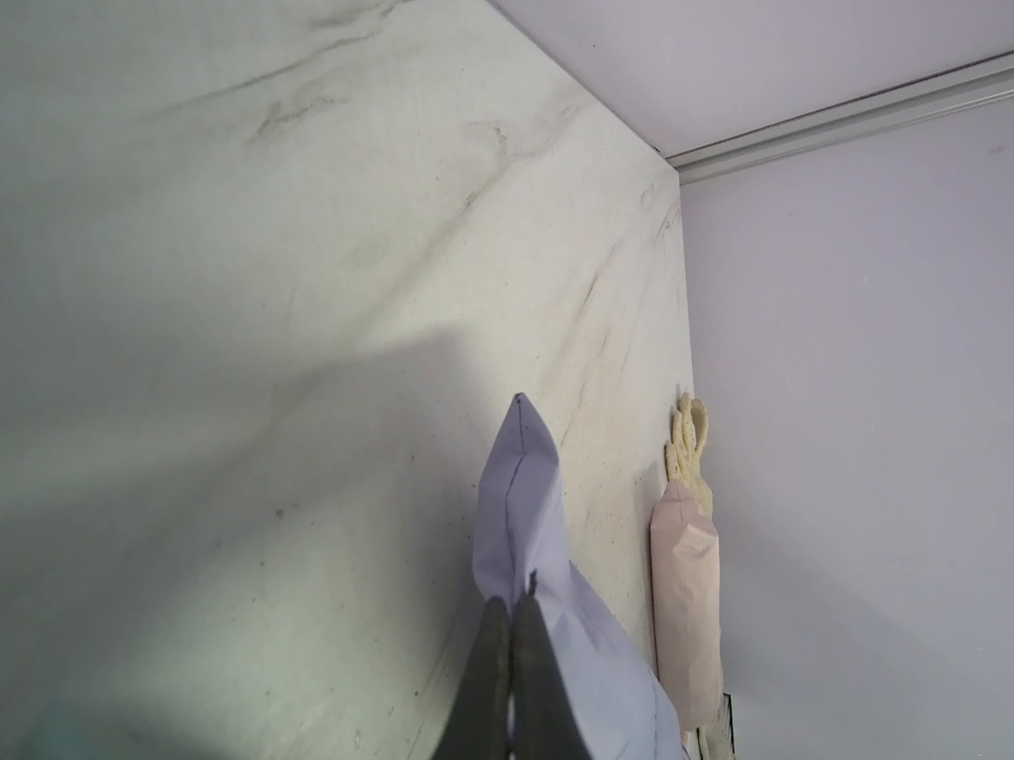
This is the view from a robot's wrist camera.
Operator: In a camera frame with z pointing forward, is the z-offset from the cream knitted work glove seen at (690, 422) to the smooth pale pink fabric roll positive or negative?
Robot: negative
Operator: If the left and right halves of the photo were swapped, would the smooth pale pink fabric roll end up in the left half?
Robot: yes
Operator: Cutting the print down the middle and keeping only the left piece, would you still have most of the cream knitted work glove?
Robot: no
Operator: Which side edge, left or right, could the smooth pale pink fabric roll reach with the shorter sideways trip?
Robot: right
